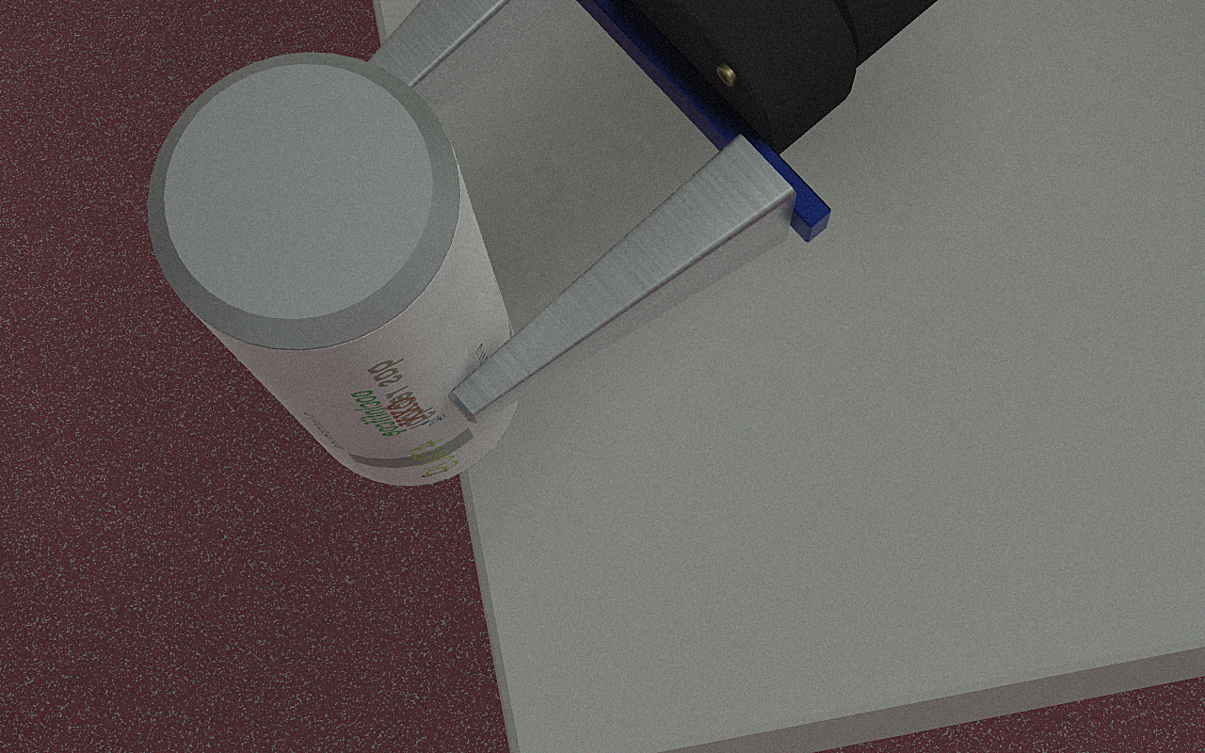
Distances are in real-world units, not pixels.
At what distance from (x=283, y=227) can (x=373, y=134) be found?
0.022 m

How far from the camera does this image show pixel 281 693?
134.4 cm

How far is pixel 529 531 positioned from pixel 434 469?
0.138 meters

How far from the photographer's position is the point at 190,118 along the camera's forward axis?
289 millimetres

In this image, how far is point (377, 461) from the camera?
37.5 cm

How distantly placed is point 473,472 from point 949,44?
0.250 m

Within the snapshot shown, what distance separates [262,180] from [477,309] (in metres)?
0.055

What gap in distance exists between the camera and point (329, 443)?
0.370 metres

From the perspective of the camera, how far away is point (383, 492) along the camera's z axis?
4.730 ft

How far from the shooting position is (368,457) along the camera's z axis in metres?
0.371

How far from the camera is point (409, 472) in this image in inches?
15.28

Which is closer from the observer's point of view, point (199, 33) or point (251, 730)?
point (251, 730)

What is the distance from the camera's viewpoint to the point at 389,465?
14.91 inches

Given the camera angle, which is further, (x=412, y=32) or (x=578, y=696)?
(x=578, y=696)

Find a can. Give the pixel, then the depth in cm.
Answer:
(335, 258), 28.1 cm

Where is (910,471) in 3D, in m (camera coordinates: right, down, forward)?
(0.097, 0.030, 0.537)

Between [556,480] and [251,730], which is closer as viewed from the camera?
[556,480]

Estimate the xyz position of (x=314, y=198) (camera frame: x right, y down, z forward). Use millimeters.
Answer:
(-48, -30, 284)
